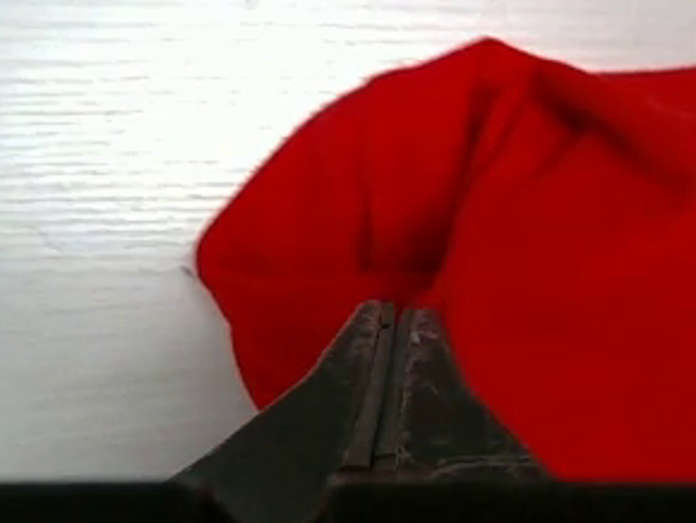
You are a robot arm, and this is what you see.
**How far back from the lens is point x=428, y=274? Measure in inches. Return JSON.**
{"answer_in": 9.2}

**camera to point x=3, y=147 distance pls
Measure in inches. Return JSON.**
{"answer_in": 9.2}

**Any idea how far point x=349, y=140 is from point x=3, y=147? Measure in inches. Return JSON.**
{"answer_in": 3.3}

